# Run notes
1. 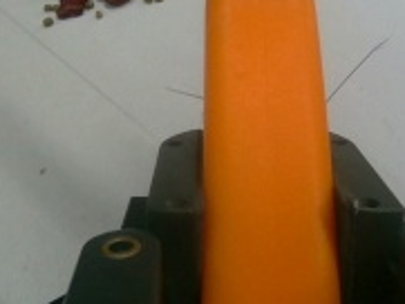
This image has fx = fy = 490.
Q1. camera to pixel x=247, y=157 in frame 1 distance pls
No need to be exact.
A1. 0.09 m

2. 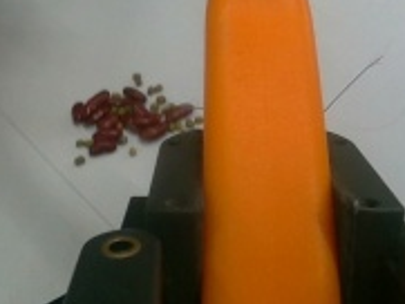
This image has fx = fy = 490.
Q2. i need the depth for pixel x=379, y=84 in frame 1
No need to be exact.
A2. 0.25 m

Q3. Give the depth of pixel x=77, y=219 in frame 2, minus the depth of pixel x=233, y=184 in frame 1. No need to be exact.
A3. 0.15 m

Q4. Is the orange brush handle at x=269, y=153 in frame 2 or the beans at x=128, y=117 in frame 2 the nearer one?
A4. the orange brush handle

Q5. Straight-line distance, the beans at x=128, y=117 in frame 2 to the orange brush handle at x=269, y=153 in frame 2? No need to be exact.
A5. 0.19 m

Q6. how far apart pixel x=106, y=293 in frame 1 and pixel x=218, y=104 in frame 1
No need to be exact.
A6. 0.04 m

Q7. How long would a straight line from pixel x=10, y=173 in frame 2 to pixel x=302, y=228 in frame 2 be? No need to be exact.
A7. 0.20 m

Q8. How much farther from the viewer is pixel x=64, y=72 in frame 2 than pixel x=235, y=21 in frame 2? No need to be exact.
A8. 0.19 m

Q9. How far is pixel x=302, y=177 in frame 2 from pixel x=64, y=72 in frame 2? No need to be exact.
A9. 0.24 m

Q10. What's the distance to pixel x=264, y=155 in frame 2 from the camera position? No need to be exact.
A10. 0.09 m

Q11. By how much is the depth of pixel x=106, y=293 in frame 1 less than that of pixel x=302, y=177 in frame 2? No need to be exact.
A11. 0.02 m

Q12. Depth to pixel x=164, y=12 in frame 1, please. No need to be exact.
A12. 0.27 m

